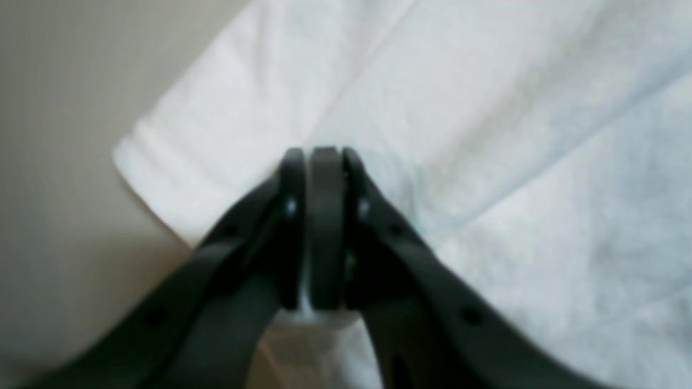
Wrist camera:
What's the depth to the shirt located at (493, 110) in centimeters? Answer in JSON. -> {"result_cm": 13.6}
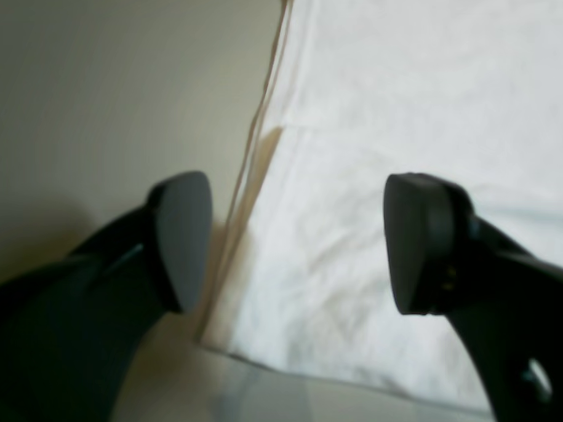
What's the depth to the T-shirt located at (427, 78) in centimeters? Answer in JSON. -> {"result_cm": 23.1}
